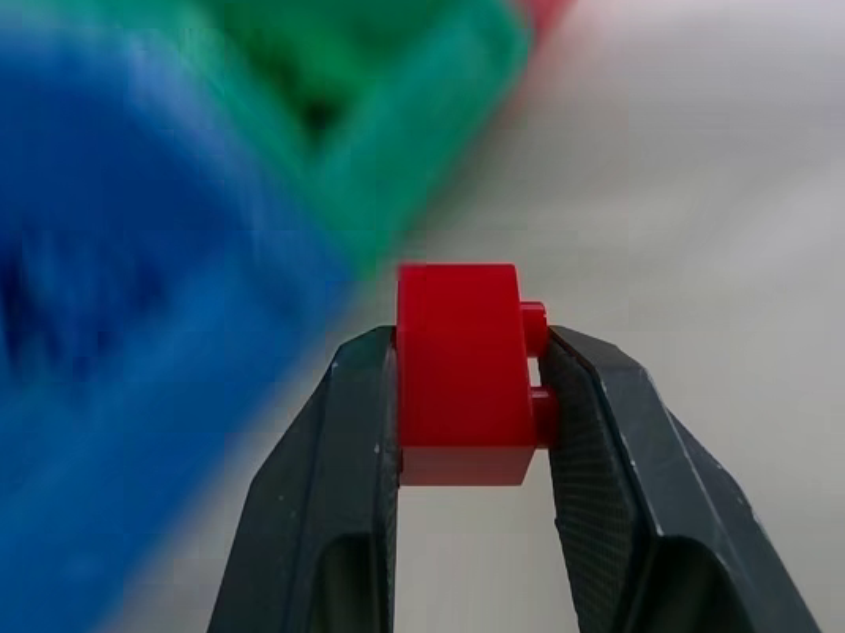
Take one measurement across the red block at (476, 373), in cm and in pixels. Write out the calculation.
True span ~ 3.4 cm
Edges: (476, 264), (476, 485)
Span in the image = 485 - 264 = 221 px
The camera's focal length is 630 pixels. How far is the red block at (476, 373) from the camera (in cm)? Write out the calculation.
Distance = focal length * true span / span in the image = 630 * 3.4 / 221 = 9.7 cm
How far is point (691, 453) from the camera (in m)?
0.07
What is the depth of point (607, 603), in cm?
6.5
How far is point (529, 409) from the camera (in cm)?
8.5
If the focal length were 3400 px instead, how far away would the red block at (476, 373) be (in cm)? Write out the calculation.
Distance = focal length * true span / span in the image = 3400 * 3.4 / 221 = 52.3 cm
